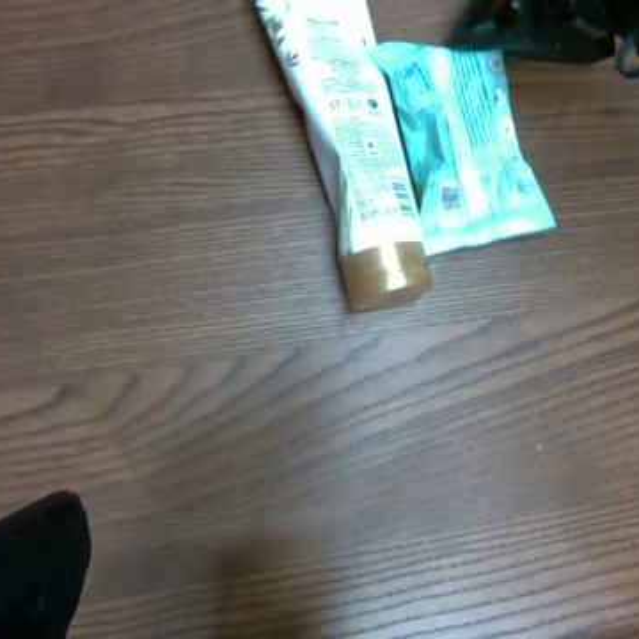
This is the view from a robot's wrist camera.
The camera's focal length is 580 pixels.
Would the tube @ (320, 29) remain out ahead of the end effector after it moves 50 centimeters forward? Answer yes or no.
no
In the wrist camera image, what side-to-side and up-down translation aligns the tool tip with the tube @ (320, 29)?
left by 3.5 centimeters, up by 7.8 centimeters
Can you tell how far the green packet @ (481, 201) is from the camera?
34.4 centimeters
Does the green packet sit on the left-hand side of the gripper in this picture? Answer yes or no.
no
